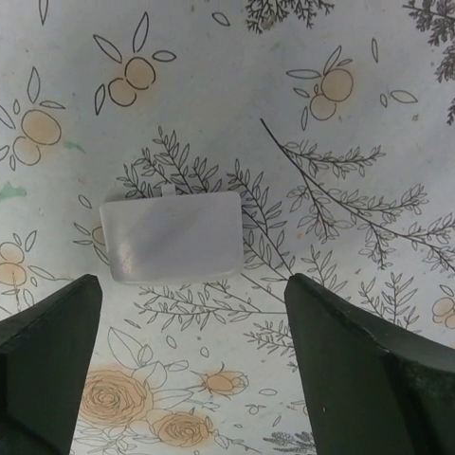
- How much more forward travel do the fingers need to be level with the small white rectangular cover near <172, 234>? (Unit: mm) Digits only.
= 13
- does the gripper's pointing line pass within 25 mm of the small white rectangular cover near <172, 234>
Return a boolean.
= true
